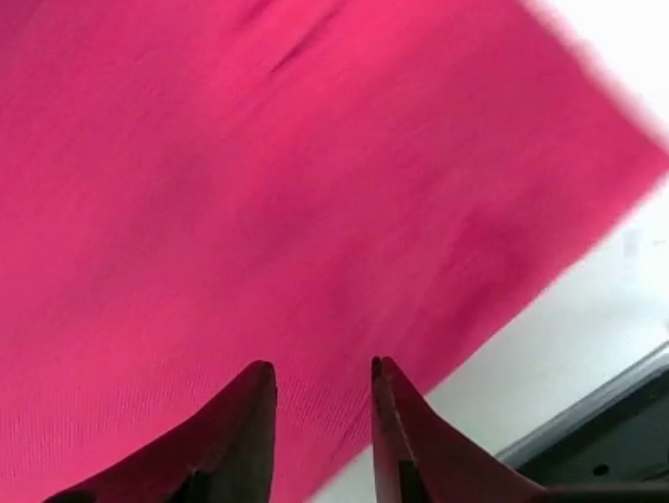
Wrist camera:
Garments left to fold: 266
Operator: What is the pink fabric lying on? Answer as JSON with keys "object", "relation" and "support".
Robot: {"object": "pink fabric", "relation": "on", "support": "white surface"}
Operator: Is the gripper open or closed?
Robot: Open
Operator: My fingers vs the spot at pixel <110, 180>: how far apart, left to right in mm? Roughly is fine.
Robot: 58mm to the left
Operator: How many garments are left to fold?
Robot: 266 garments
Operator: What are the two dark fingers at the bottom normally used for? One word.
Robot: Gripping
Operator: what depth is the spot at pixel <110, 180> at
(in mm) Roughly is fine.
Robot: around 179mm
